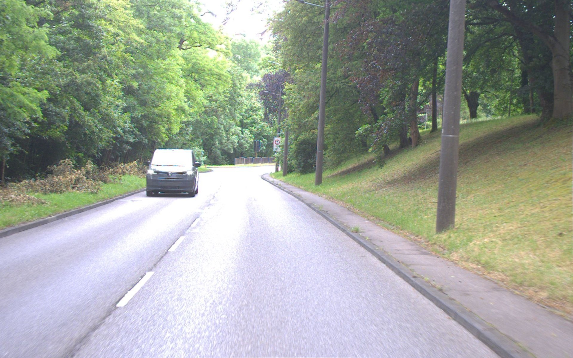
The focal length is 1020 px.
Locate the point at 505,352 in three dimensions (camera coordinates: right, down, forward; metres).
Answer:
(1.71, 1.36, 7.92)

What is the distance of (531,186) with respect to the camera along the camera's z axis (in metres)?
22.6

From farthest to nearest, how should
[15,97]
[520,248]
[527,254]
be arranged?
[15,97], [520,248], [527,254]

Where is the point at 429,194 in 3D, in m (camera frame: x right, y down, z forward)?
(4.12, 0.53, 29.03)

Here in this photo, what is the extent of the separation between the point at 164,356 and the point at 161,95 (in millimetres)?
54245

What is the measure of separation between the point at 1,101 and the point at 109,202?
7.55 meters

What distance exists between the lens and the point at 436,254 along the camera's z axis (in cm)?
1626

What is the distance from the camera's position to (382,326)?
9.40 metres

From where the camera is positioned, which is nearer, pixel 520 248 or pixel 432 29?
pixel 520 248

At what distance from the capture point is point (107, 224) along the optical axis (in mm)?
22927

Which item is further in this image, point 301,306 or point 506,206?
point 506,206

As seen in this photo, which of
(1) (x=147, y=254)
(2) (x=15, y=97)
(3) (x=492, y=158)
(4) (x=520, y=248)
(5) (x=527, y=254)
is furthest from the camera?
(3) (x=492, y=158)

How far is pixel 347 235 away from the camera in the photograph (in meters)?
20.5

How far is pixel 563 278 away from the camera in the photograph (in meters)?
11.7

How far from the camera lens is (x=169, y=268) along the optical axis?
46.2 feet

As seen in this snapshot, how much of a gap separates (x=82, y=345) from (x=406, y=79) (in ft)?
112

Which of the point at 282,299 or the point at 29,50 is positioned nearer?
the point at 282,299

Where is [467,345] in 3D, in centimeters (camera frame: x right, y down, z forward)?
(153, 141, 854)

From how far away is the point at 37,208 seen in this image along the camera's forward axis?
927 inches

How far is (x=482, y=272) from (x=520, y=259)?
608mm

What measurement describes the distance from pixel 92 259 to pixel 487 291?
627cm

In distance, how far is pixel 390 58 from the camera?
32984 millimetres

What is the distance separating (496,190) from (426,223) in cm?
357
